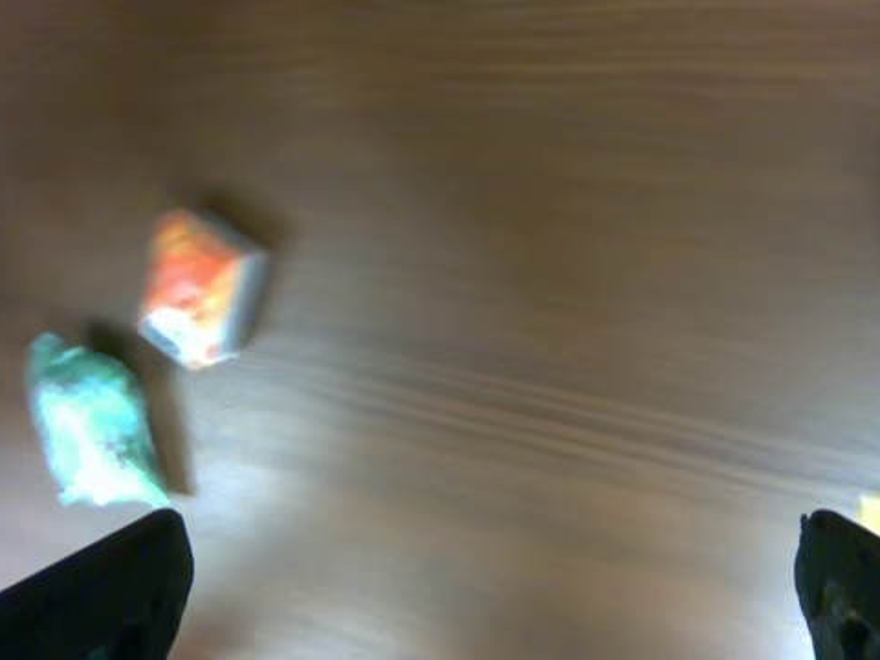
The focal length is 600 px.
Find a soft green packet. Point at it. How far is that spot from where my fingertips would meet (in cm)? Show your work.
Where the fingertips would meet: pixel (482, 546), depth ≈ 9.5 cm
Soft green packet: pixel (88, 404), depth ≈ 37.4 cm
Ahead = object depth − fingertip depth = 37.4 − 9.5 = 27.9 cm
Right of the fingertips ≈ -25.0 cm
Down from the fingertips ≈ 1.4 cm
Straight-line distance = √(ahead² + right² + down²) = √(27.9² + (-25.0)² + 1.4²) = 37.5 cm
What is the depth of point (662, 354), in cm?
27.2
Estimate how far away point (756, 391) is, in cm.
26.2
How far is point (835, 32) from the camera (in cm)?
21.4
